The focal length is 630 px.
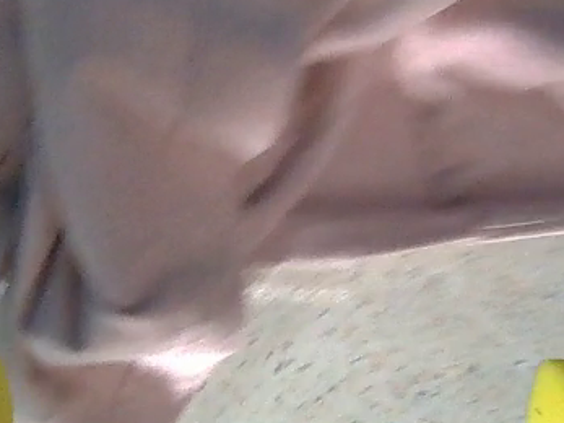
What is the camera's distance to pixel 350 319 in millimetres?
264

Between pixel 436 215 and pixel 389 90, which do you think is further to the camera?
pixel 436 215

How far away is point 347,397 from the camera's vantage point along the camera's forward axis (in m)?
0.280

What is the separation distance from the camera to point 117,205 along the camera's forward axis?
18.0 cm

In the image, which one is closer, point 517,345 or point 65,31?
point 65,31

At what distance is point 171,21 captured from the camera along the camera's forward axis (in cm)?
17.6

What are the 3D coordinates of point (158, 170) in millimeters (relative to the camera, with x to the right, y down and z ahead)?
(-36, -12, 183)

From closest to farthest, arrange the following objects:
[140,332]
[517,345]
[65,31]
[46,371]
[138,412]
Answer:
[65,31] → [140,332] → [46,371] → [138,412] → [517,345]

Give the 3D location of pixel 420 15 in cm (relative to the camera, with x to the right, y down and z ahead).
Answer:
(4.7, -6.7, 21.3)

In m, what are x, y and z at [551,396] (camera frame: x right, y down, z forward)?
(0.037, 0.025, 0.091)

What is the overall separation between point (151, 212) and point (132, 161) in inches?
0.64

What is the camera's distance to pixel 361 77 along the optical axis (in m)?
0.219

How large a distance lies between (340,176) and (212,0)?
0.085 m

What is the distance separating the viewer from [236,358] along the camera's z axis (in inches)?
9.83

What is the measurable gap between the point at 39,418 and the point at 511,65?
0.216 metres

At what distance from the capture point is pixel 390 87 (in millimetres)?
229

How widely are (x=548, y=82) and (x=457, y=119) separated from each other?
4.2 cm

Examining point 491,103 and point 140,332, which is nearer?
point 140,332

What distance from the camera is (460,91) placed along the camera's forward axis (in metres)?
0.241

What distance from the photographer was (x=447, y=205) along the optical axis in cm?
26.0

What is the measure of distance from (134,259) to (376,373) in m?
0.139

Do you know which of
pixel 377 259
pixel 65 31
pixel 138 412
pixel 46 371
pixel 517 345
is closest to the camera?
pixel 65 31

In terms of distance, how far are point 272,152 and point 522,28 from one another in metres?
0.112
